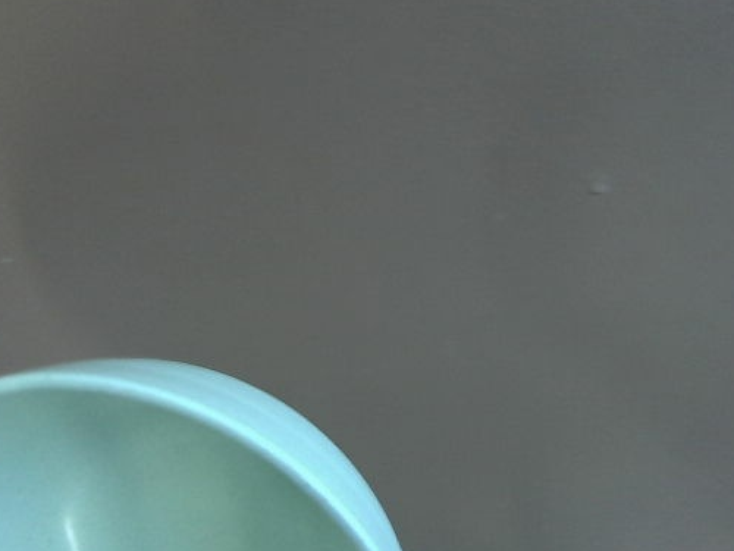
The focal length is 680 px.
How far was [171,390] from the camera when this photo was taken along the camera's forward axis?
192mm

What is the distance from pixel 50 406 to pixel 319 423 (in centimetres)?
11.2

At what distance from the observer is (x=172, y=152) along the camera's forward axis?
0.256m

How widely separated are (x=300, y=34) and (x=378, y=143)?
1.80 inches

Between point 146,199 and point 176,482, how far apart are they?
11.4 cm

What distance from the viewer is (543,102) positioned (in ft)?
0.744

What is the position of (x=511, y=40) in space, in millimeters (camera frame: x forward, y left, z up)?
(224, -47, 77)

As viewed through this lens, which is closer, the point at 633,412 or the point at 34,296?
the point at 633,412

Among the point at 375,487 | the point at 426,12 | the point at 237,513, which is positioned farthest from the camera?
the point at 375,487

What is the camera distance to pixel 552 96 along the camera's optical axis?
8.89 inches

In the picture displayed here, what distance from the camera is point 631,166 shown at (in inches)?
8.93

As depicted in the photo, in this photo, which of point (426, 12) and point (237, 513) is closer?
point (237, 513)

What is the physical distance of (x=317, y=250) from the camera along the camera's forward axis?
10.04 inches

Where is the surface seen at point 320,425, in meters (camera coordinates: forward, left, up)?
(0.274, 0.019, -0.061)

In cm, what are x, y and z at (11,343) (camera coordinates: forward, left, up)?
(29.3, 15.5, -2.9)

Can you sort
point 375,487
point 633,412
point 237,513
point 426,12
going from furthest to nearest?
point 375,487
point 633,412
point 426,12
point 237,513

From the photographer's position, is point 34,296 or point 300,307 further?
point 34,296

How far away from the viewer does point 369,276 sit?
0.254m

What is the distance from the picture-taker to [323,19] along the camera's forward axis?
9.16 inches

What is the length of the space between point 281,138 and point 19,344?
150 mm

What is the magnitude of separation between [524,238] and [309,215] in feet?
0.258

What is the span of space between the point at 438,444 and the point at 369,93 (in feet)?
0.445

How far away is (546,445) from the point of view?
258 millimetres
